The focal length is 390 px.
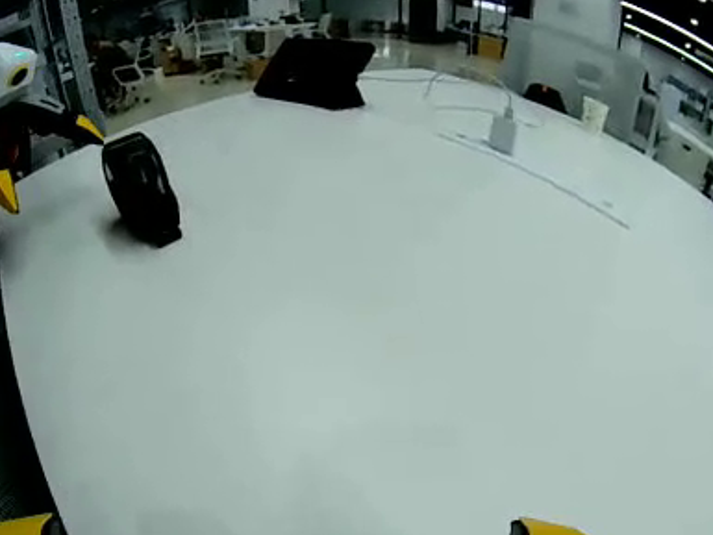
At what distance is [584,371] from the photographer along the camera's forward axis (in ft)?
0.745

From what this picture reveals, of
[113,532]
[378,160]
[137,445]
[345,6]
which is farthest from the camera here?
[345,6]

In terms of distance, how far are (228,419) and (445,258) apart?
0.203 m

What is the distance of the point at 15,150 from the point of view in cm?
27.6

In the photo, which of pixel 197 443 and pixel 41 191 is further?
pixel 41 191

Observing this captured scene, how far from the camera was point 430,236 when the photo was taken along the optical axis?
1.087ft

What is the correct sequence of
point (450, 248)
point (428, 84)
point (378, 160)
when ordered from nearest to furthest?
point (450, 248) → point (378, 160) → point (428, 84)

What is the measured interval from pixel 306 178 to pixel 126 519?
0.347m

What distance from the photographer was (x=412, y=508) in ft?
0.502

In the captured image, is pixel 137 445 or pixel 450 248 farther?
pixel 450 248

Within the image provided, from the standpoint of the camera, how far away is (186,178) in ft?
1.311

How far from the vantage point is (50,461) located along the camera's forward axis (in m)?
0.143

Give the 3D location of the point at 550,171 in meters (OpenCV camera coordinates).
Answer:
(0.283, -0.145, 0.508)

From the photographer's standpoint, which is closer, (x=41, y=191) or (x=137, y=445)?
(x=137, y=445)

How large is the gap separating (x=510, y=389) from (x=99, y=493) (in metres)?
0.231

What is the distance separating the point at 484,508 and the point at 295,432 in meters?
0.102

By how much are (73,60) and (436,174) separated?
945mm

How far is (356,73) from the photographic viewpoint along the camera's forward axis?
0.613 m

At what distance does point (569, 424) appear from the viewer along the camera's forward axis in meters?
0.194

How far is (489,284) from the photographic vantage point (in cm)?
28.7

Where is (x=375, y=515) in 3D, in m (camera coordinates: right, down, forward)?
(0.012, 0.108, 0.149)

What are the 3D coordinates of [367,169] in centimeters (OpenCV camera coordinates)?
(1.5, -11.0, 43.1)

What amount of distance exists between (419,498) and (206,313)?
0.172 metres
